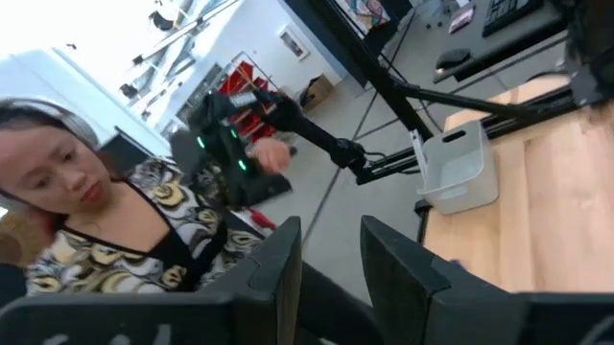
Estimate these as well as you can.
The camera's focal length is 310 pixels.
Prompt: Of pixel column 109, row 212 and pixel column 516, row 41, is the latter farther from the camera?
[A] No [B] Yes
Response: B

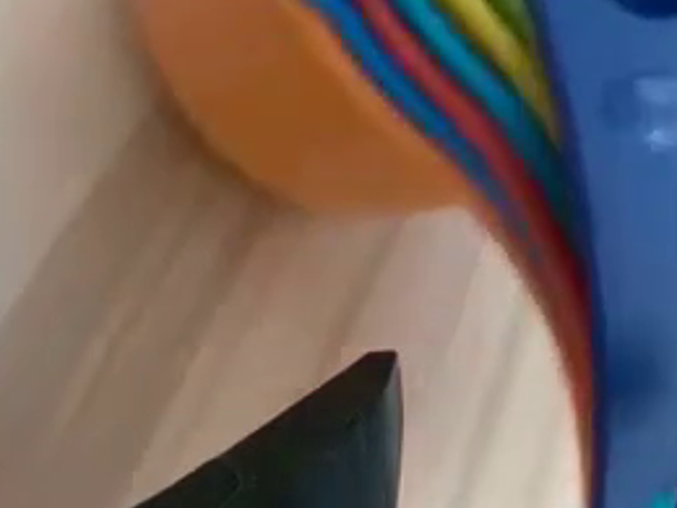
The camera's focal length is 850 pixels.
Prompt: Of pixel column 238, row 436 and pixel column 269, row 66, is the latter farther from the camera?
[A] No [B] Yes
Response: A

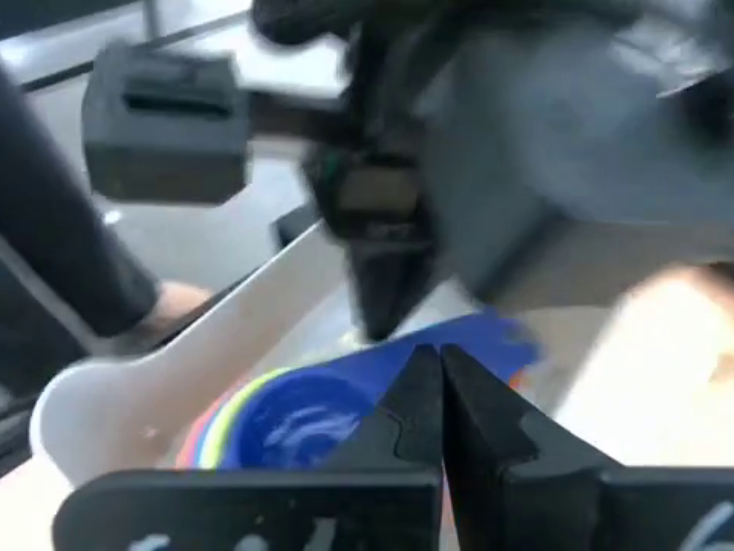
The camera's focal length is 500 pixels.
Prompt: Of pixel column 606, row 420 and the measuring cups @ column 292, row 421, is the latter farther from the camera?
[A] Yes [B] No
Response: B

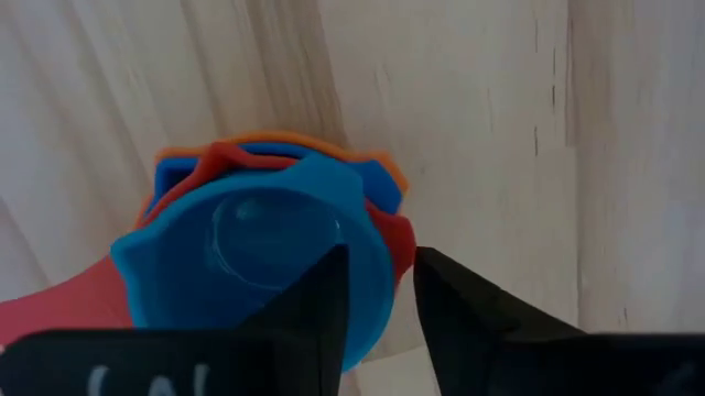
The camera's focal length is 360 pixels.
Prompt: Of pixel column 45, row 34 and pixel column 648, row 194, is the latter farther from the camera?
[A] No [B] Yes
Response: B

